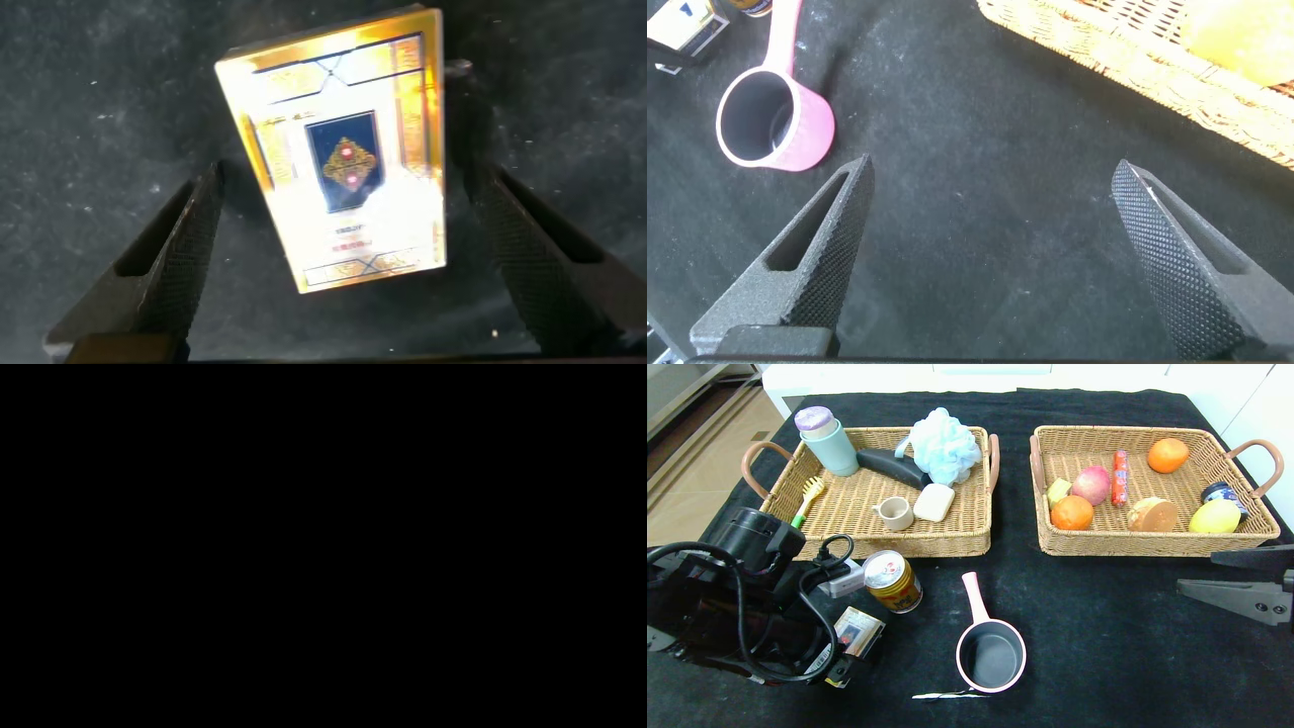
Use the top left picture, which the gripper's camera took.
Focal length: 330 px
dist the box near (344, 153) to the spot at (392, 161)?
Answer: 0.016 m.
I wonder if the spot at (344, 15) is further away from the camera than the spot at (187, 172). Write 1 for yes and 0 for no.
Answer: 0
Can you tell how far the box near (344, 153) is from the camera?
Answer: 0.102 m.
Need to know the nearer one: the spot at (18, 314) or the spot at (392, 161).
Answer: The spot at (392, 161).
